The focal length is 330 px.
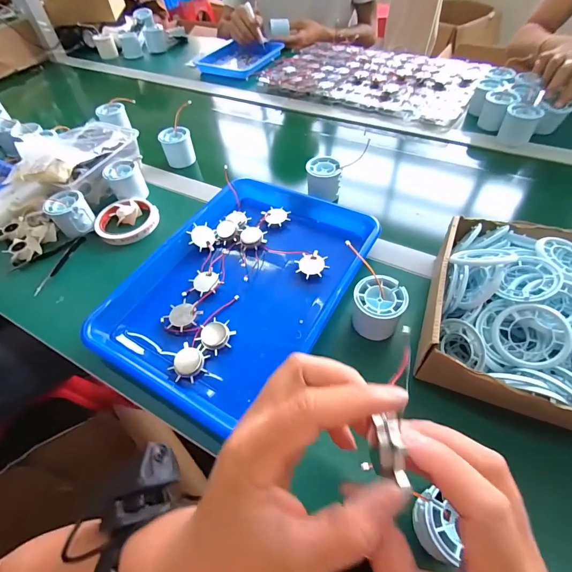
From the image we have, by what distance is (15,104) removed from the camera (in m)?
0.97

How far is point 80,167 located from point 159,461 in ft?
1.56

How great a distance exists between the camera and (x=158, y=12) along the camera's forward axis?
151.6 centimetres

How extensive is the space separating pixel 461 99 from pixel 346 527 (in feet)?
2.60

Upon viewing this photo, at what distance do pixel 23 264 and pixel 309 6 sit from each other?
1.15 m

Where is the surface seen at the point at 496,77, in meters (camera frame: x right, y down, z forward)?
(0.417, -0.414, 0.663)

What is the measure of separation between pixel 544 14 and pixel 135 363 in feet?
3.44

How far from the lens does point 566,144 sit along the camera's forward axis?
87.9 cm

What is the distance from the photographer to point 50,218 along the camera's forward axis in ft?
1.68

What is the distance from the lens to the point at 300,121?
1135mm

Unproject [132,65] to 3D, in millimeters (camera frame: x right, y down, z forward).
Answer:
(-476, -685, 1037)

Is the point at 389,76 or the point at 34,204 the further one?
the point at 389,76

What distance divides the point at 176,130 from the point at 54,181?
0.22 metres

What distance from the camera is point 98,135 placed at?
56.7 centimetres

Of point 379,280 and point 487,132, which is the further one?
point 487,132

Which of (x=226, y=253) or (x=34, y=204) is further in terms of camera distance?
(x=34, y=204)

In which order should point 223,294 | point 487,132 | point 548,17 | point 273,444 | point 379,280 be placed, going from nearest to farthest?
1. point 273,444
2. point 379,280
3. point 223,294
4. point 487,132
5. point 548,17

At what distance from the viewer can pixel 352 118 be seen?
70.6cm

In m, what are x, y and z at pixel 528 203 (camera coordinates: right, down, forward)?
(0.734, -0.251, 1.012)

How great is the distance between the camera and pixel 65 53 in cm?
99.2

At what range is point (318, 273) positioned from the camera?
1.397 ft

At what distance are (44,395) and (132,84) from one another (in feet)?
3.30

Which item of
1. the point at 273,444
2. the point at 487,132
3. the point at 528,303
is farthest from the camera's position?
the point at 487,132
